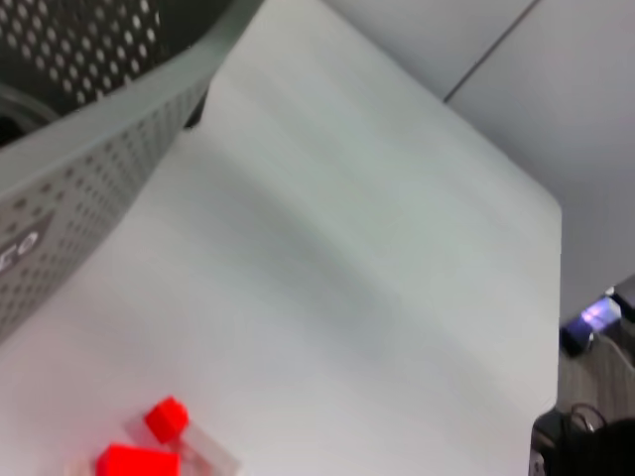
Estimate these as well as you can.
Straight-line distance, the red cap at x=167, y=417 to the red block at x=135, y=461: 25mm.
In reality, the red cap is 19mm wide.
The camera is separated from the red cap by 277mm.
